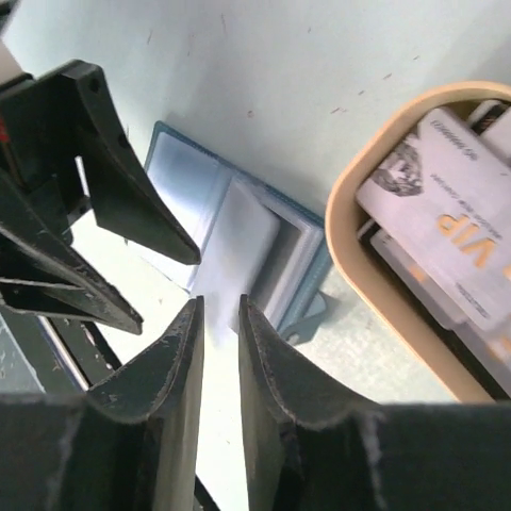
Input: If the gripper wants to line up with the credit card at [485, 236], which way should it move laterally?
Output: right
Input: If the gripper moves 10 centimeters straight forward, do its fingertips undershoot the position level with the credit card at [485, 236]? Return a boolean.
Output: false
